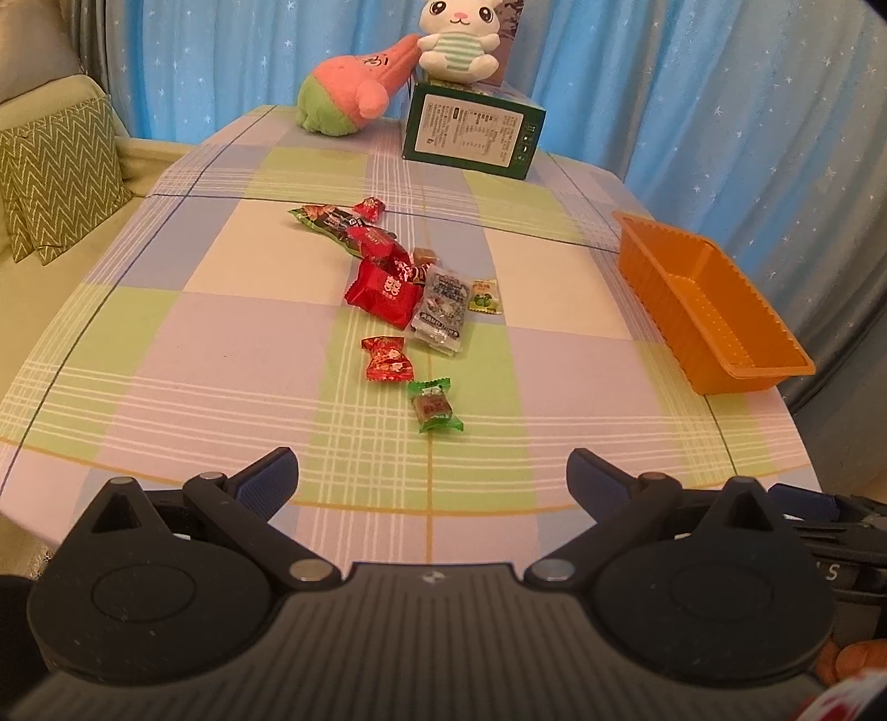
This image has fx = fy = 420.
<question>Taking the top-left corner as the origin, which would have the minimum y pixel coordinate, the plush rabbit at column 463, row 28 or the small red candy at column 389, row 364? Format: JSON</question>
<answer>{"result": "the plush rabbit"}</answer>
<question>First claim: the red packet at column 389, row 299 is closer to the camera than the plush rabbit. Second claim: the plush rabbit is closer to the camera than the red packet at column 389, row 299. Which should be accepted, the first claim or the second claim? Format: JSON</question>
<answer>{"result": "the first claim"}</answer>
